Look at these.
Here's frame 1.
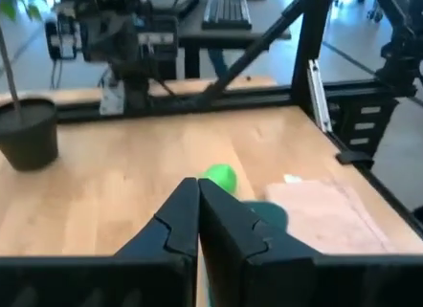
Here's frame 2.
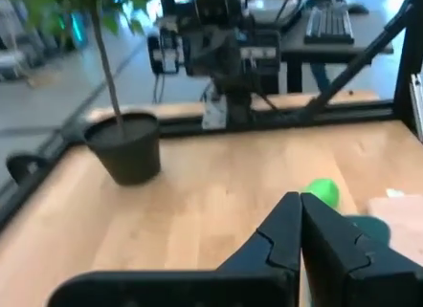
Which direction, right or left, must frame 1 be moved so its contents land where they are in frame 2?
Right.
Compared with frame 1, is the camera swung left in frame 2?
Yes.
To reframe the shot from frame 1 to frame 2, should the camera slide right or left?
Left.
